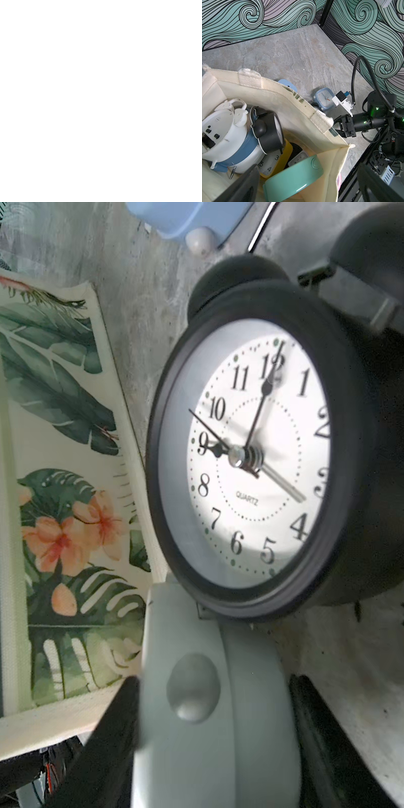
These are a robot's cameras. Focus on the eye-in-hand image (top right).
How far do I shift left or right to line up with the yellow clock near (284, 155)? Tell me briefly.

For the yellow clock near (284, 155): 64 millimetres to the left.

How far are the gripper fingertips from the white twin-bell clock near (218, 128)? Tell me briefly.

About 200 millimetres.

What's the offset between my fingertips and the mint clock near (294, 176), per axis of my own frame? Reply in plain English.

To get to the mint clock near (294, 176): 26 millimetres to the left, 117 millimetres down and 66 millimetres forward.

